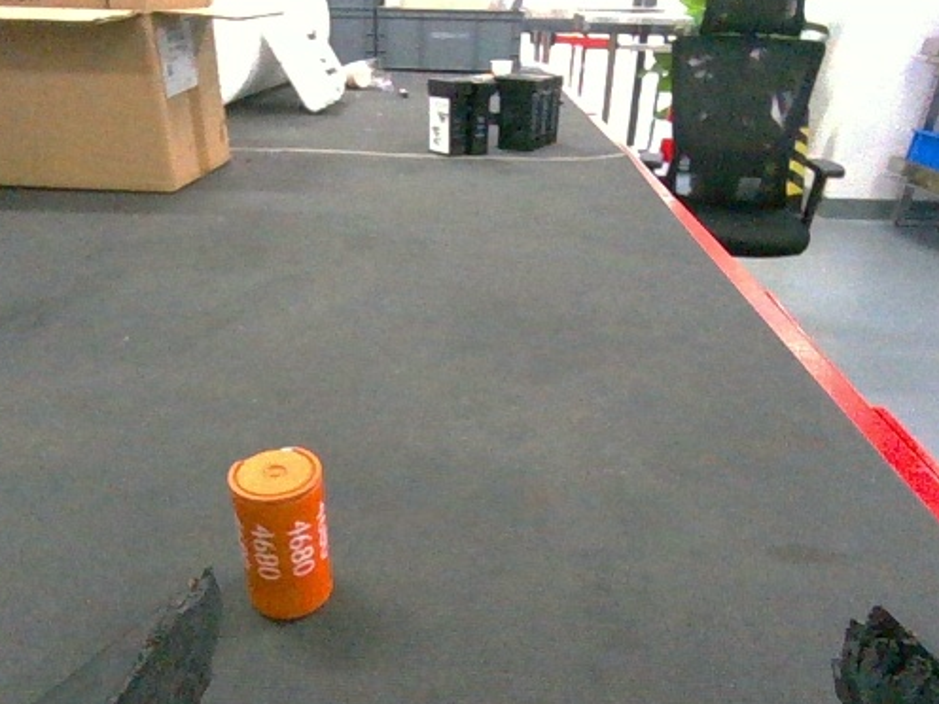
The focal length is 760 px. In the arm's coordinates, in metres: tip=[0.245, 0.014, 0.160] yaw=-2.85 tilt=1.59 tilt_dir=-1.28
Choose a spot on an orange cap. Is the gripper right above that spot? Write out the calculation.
Orange cap: pixel (283, 532)
Where the gripper would land: below the image
Gap right in the image ~ -0.085 m
Gap up in the image ~ 0.219 m
Image right, in the arm's axes = (cos(yaw), sin(yaw)) = (cos(-2.85), sin(-2.85)) = (-0.958, -0.287)
Image up, in the arm's axes = (-sin(yaw), cos(yaw)) = (0.287, -0.958)
Move = gap right * image right + gap up * image up = -0.085 * (-0.958, -0.287) + 0.219 * (0.287, -0.958) = (0.144, -0.185) m
Goal = tip + move = (0.245, 0.014) + (0.144, -0.185) = (0.389, -0.171) m
Length of the move = sqrt(0.144**2 + (-0.185)**2) = 0.234 m
Lined up (within 0.02 m)? 0.234 >= 0.02, so no
